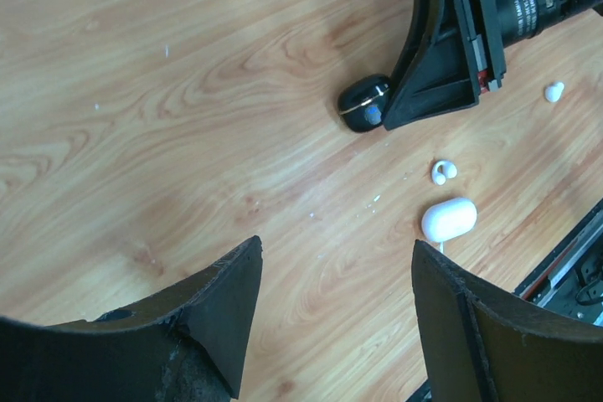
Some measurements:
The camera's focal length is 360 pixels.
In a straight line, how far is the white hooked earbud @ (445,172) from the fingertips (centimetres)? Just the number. 26.7
